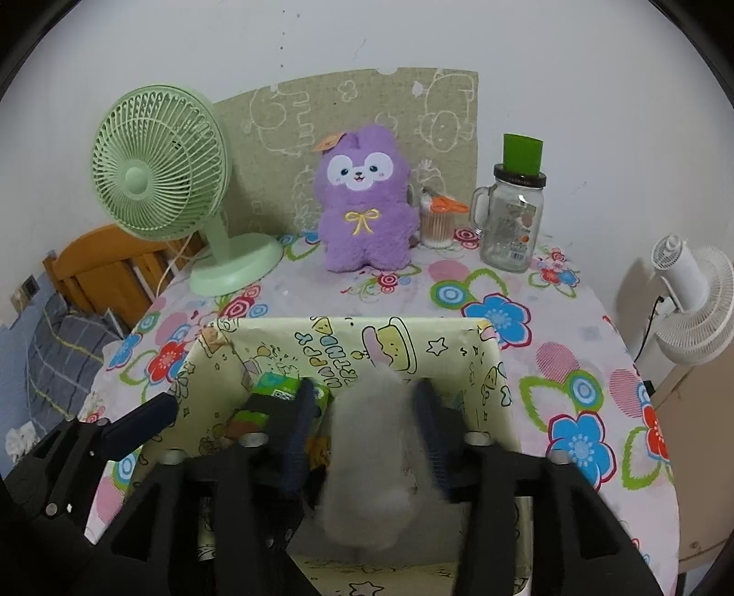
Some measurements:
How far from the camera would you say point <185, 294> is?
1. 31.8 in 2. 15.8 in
2
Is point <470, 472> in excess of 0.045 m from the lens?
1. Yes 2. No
1
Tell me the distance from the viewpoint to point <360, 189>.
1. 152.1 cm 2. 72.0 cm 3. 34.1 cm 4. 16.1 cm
3
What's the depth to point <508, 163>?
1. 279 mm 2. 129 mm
1
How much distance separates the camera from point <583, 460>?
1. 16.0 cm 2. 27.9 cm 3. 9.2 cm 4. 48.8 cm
1
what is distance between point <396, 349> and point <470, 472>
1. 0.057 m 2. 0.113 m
2
